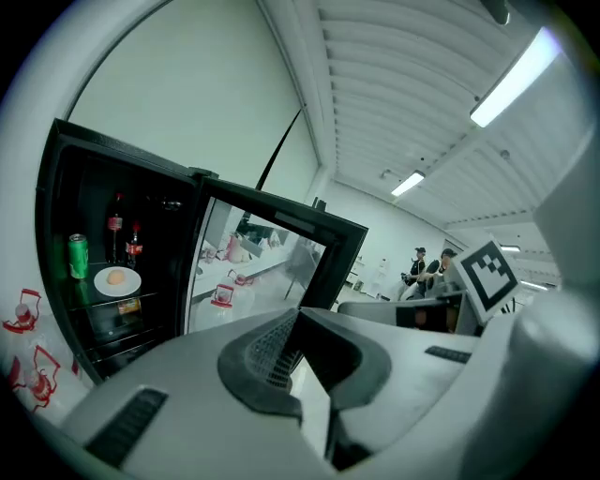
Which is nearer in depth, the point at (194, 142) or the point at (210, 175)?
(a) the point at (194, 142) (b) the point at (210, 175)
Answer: (b)
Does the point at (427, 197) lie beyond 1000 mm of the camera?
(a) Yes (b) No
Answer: (a)
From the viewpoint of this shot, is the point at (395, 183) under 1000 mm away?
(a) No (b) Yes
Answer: (a)
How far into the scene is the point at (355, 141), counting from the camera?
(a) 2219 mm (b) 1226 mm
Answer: (a)
